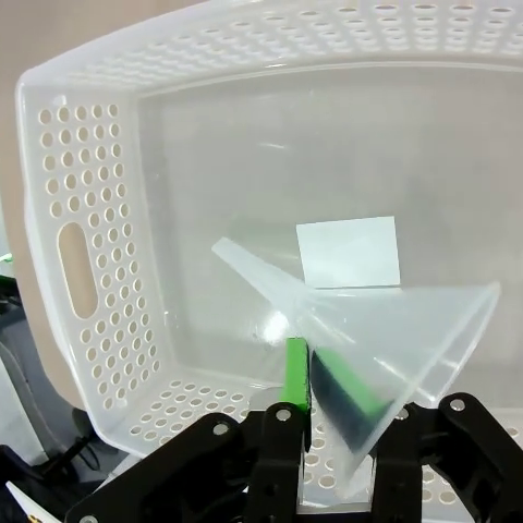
Operator: The card at pixel (350, 251): how wide, in inches? Number only.
Robot: 1.3
Operator: Measure longest side of the card at pixel (350, 251). Measure in inches. Number only.
Robot: 1.9
Operator: Checking: how far is the card at pixel (350, 251) from my camera right now, in inches? Number only.
Robot: 7.6
